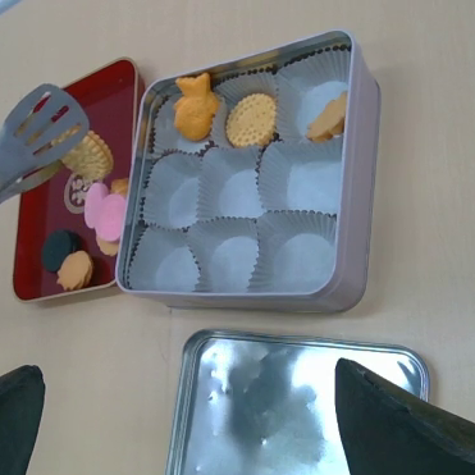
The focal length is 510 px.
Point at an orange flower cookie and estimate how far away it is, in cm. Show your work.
Location: (195, 109)
Endpoints: (196, 77), (196, 140)
Size in the image = 140 - 77 = 63 px
Real size ≈ 5.0 cm
Distance from the camera = focal length * real size / size in the image = 510 * 5.0 / 63 = 40.5 cm
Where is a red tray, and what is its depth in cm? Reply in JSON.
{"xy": [109, 95], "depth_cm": 53.4}
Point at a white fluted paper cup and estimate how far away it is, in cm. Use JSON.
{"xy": [297, 240], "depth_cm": 36.8}
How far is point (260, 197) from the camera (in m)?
0.36
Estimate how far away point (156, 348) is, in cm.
43.5
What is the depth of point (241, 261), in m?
0.40
